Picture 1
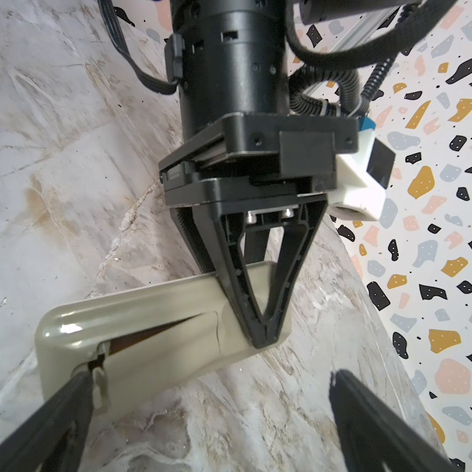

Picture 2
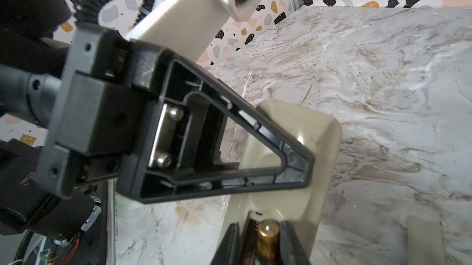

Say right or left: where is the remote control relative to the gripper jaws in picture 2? Right.
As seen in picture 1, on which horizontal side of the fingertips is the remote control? Left.
